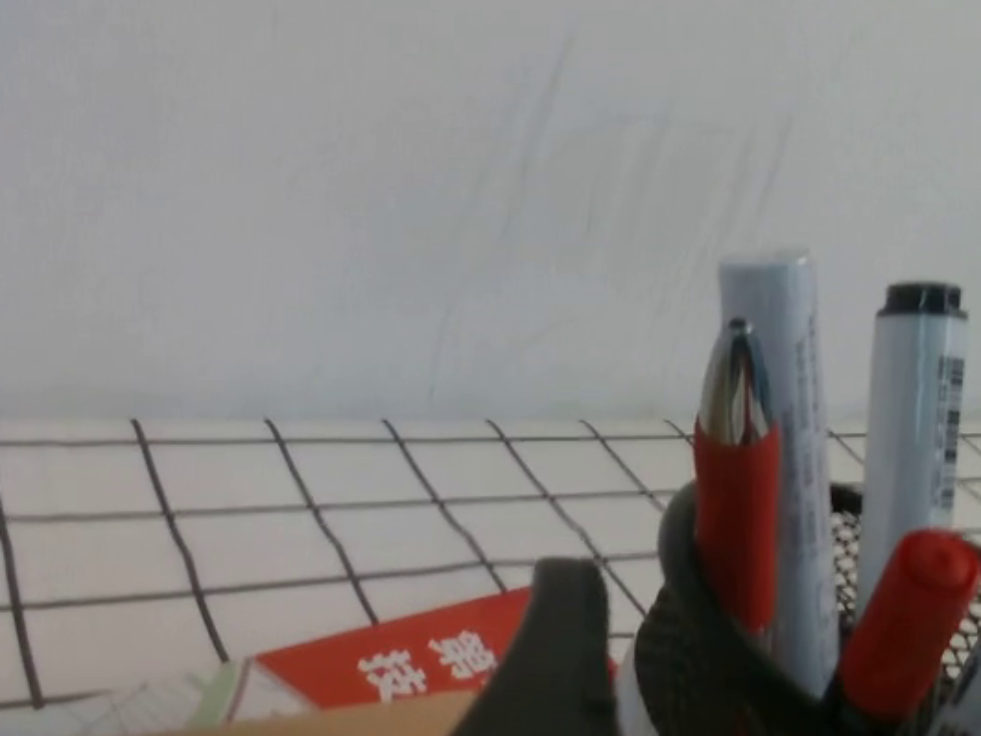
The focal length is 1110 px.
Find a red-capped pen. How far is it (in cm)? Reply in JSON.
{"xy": [898, 624], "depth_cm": 14.7}
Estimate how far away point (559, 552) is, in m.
0.393
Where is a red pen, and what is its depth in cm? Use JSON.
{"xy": [740, 506], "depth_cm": 16.0}
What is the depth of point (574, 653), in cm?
8.9
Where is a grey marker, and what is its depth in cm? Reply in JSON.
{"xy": [803, 449], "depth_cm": 18.5}
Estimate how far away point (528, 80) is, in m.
0.399
